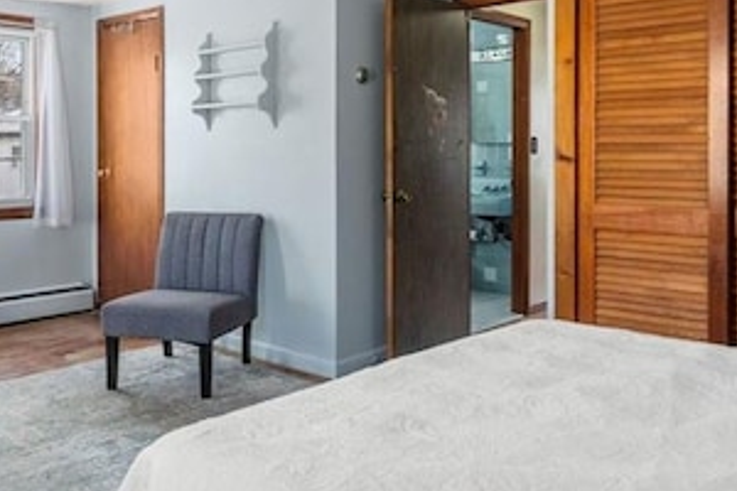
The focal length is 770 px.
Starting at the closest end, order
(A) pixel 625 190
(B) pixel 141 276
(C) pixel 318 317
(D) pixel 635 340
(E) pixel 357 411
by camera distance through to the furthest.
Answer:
1. (E) pixel 357 411
2. (D) pixel 635 340
3. (A) pixel 625 190
4. (C) pixel 318 317
5. (B) pixel 141 276

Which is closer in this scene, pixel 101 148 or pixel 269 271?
pixel 269 271

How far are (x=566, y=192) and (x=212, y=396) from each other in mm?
1949

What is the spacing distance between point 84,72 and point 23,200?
105 cm

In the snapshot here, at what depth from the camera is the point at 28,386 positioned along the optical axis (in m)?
3.85

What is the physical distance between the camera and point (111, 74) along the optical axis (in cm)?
540

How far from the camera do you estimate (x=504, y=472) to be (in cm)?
127

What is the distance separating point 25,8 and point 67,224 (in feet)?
5.13

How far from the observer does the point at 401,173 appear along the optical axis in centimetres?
418

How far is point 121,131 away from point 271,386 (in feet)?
7.93

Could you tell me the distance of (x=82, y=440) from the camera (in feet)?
10.4

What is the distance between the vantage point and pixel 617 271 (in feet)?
11.8

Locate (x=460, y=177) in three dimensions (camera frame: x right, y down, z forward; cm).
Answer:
(55, -42, 475)

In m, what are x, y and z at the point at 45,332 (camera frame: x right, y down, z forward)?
(-2.17, 0.58, 5.05)

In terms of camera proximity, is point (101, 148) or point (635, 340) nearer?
point (635, 340)

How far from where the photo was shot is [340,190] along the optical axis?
13.3 feet

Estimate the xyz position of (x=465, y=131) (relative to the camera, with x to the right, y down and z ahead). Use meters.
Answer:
(0.58, -0.71, 4.78)

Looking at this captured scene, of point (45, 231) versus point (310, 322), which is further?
point (45, 231)

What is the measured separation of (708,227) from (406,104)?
5.35 ft

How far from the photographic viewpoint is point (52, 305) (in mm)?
5473

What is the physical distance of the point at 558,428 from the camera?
4.87ft

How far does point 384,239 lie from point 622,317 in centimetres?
134

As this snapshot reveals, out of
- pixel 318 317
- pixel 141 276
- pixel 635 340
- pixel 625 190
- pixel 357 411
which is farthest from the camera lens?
pixel 141 276
